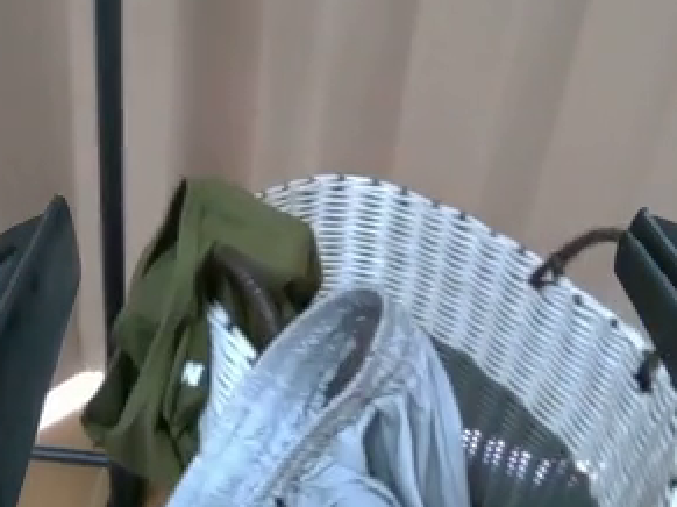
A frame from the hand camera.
The difference in camera distance, the spot at [554, 15] minus the spot at [487, 303], is 12.9 centimetres.
The spot at [424, 26] has a depth from the camera of 81.4 centimetres.
Looking through the camera, the spot at [187, 3] is about 76.4 centimetres away.
The camera depth at the spot at [238, 17] is 77.7 centimetres.
In camera coordinates, the spot at [50, 482] has a depth of 86.4 centimetres.
The z-distance from the camera to the spot at [405, 273] is 77.3 centimetres.
In the real scene, the spot at [424, 26] and the spot at [50, 482] are separated by 67.5 centimetres, point to point.
